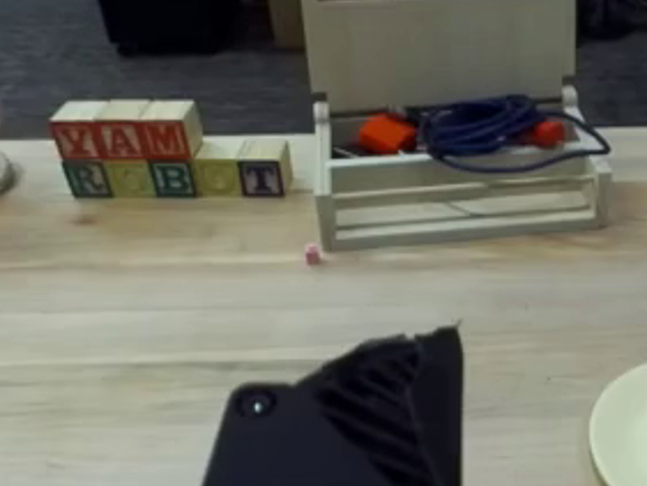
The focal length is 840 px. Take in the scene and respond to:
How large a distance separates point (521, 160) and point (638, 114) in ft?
7.415

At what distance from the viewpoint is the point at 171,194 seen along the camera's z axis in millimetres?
616

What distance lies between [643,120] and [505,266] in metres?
2.254

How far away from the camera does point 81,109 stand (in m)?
0.605

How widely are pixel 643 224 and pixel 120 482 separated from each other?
34.6cm

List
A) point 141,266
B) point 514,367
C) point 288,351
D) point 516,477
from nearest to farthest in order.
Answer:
1. point 516,477
2. point 514,367
3. point 288,351
4. point 141,266

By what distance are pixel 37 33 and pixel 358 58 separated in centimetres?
342.6

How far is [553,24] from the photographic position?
0.569 m

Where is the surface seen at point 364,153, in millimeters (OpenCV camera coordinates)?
(30, -61, 581)

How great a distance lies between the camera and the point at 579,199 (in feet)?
1.726

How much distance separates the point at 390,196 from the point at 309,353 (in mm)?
136

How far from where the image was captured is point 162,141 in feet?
1.938

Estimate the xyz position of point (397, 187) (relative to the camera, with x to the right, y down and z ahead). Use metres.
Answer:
(0.048, -0.036, 0.544)

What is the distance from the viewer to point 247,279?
52.2 centimetres

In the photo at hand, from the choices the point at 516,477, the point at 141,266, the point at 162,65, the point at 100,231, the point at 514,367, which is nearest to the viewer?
the point at 516,477

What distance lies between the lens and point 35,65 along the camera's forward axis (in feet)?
11.248

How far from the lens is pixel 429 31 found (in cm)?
57.6

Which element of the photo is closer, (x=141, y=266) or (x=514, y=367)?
(x=514, y=367)

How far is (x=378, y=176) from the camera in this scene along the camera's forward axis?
542mm

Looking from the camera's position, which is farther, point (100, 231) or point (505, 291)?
point (100, 231)

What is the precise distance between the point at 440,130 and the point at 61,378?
0.275 metres

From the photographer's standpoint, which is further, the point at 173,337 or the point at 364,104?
the point at 364,104

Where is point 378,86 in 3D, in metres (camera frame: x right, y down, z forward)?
(0.040, -0.109, 0.593)
